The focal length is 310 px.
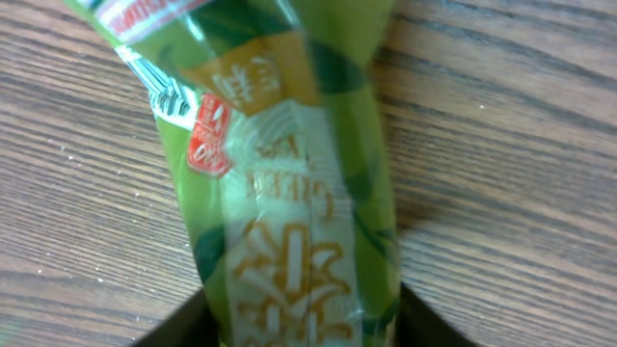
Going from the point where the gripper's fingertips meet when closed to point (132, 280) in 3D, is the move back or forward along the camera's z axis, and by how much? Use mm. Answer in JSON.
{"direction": "forward", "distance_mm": 44}

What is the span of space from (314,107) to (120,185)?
88mm

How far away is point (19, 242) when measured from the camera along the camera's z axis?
139 millimetres

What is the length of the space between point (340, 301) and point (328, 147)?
0.031m

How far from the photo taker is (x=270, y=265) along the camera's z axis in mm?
62

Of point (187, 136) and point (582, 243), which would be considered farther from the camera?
point (582, 243)

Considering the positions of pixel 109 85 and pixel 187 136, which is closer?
pixel 187 136

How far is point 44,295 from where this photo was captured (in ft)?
0.512

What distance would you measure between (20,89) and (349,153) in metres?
0.112

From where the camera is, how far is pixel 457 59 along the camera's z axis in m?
0.077

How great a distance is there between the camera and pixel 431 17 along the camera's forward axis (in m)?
0.074

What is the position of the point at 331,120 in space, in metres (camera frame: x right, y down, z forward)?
(0.005, -0.011, 0.065)

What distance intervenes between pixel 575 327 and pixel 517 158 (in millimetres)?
72

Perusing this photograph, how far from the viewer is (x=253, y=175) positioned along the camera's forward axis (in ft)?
0.207

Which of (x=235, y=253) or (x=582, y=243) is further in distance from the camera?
(x=582, y=243)

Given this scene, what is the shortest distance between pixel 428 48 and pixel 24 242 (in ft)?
0.589

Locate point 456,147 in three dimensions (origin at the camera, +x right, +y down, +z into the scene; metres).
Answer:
(0.042, -0.007, 0.087)

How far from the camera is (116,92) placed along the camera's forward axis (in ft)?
0.318

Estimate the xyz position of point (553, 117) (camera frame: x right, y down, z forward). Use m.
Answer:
(0.064, -0.014, 0.079)

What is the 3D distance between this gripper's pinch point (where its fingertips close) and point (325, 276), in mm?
35

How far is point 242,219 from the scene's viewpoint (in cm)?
6.3

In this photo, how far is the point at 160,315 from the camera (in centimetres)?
14.7

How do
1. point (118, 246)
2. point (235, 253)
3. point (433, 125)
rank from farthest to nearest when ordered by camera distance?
1. point (118, 246)
2. point (433, 125)
3. point (235, 253)

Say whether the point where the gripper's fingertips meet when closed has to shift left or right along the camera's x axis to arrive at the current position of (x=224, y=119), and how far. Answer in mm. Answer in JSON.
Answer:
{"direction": "left", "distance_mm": 17}

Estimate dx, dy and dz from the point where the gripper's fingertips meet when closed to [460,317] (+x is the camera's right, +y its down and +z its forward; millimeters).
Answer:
(58, 19, 21)

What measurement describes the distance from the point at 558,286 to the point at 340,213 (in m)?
0.090

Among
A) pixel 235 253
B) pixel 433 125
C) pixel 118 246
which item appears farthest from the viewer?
pixel 118 246
